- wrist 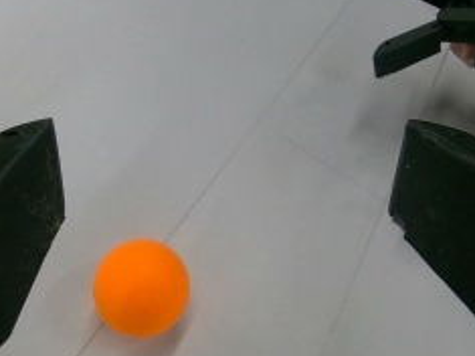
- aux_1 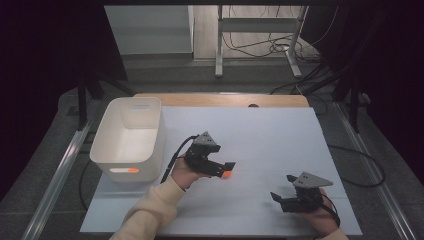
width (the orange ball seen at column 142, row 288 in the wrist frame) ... 3.9 cm.
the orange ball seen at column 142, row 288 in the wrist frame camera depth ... 16.7 cm.
